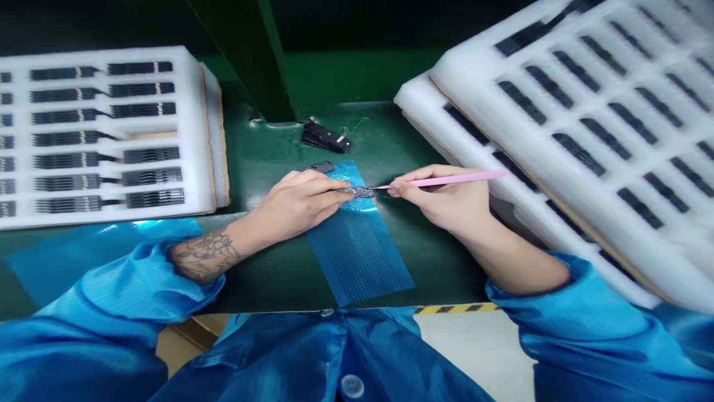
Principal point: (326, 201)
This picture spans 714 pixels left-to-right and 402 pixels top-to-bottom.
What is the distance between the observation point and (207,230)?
249mm

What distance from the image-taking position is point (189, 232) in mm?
248

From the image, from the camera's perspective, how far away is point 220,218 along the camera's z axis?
0.820 feet

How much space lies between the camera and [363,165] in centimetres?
25.5

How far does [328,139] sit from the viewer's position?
235mm

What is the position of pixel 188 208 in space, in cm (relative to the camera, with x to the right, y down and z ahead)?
(-15.0, 1.0, 19.1)

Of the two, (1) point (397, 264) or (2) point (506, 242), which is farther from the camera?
(1) point (397, 264)

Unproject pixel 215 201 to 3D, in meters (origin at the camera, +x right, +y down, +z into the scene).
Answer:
(-0.138, -0.001, 0.219)

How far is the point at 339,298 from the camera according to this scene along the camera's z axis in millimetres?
242

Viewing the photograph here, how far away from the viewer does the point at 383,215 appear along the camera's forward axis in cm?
25.2

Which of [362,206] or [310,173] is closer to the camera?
[310,173]

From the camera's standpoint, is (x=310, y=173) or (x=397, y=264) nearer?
(x=310, y=173)

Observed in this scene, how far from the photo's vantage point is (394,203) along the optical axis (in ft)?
0.832

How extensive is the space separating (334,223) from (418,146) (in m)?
0.195

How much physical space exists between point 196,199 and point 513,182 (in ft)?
1.142

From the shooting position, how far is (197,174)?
0.195 m

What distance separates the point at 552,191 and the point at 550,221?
45 mm

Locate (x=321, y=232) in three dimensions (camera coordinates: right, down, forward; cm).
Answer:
(-0.8, 5.8, 24.9)

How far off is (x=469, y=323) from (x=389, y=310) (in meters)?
1.074

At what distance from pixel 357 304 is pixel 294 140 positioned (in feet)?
1.044

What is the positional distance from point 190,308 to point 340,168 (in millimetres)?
285
